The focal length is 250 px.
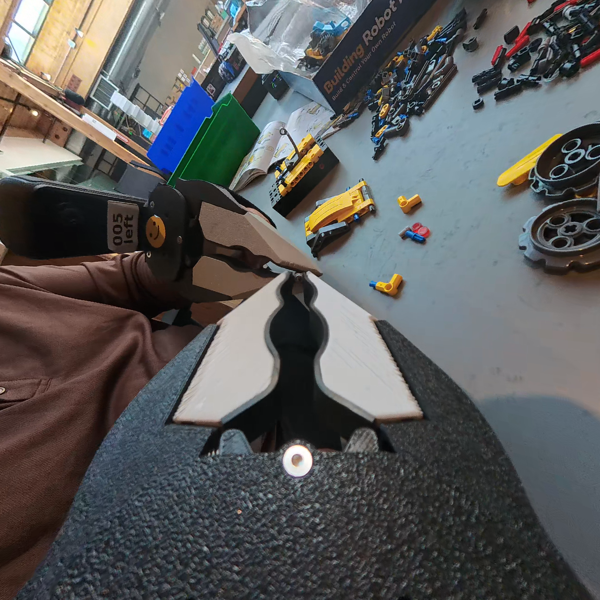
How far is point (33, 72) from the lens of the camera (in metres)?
4.274

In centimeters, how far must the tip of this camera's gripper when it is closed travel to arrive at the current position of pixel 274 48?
57.3

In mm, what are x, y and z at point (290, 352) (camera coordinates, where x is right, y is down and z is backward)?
(-15, 87, -416)

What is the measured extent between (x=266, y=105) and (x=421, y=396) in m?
0.883

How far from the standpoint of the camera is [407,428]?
0.062m

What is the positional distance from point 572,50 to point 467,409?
0.260m

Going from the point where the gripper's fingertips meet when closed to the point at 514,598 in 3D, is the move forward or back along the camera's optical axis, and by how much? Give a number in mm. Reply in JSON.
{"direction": "back", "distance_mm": 116}

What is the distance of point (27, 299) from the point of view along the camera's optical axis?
32.5 centimetres

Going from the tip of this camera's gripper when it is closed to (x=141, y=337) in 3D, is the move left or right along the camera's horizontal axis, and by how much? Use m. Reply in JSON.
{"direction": "left", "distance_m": 0.223}

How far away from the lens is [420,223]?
19.9 centimetres

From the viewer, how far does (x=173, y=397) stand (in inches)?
2.69

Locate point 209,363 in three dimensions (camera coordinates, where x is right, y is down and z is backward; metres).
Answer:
(-0.028, 0.020, -0.079)

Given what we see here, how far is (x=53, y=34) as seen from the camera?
4.227 meters

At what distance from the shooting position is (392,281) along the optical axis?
7.50 inches

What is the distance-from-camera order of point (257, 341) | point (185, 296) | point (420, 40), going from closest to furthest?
1. point (257, 341)
2. point (185, 296)
3. point (420, 40)

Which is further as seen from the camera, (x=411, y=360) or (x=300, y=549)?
(x=411, y=360)

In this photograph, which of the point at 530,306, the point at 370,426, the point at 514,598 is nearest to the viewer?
the point at 514,598

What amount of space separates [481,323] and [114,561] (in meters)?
0.173

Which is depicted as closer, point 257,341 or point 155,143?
point 257,341

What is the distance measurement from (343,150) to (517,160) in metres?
0.211

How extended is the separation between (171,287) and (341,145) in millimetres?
288

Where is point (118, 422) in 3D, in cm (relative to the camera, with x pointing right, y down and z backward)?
(-4.5, 3.1, -6.3)

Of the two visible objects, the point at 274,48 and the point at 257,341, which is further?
the point at 274,48

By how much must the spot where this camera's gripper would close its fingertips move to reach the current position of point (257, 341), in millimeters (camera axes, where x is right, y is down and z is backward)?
(-14, 28, 65)

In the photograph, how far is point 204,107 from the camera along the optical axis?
81.3cm

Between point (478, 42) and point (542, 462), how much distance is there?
0.343 meters

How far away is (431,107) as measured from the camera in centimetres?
24.7
